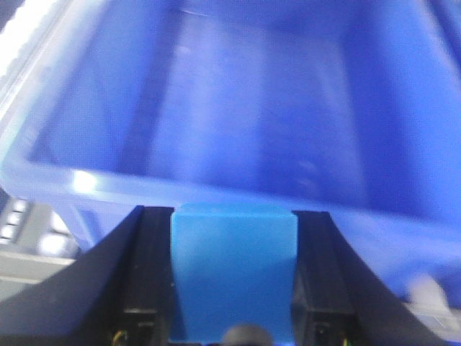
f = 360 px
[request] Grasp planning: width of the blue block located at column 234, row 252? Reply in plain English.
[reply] I'd put it at 3.2 cm.
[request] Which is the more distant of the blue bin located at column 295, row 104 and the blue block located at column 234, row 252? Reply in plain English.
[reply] Probably the blue bin.
